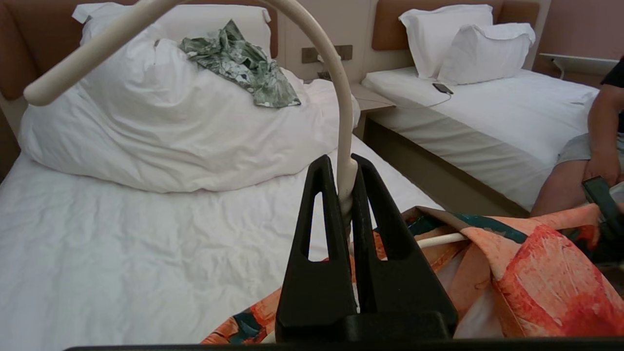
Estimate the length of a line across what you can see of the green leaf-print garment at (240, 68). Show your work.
Actual size ≈ 32.8 cm
Opposite edges: (206, 35), (281, 108)
Size in pixels = sqrt((281 - 206)^2 + (108 - 35)^2) = 105 px
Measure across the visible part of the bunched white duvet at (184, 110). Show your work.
Actual size ≈ 38.2 cm
Opposite edges: (166, 192), (195, 63)
Size in pixels = sqrt((195 - 166)^2 + (192 - 63)^2) = 132 px
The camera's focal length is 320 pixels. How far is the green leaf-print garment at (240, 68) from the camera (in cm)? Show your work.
Distance = focal length * actual size / size in pixels = 320 * 32.8 / 105 = 100.0 cm
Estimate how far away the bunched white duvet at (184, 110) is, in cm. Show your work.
Distance = focal length * actual size / size in pixels = 320 * 38.2 / 132 = 92.6 cm
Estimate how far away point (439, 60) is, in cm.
191.0
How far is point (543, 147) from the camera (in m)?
1.251
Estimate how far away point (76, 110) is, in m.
0.922
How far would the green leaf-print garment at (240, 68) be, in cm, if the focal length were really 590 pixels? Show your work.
Distance = focal length * actual size / size in pixels = 590 * 32.8 / 105 = 184.3 cm
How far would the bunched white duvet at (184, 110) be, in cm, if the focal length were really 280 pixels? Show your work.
Distance = focal length * actual size / size in pixels = 280 * 38.2 / 132 = 81.0 cm
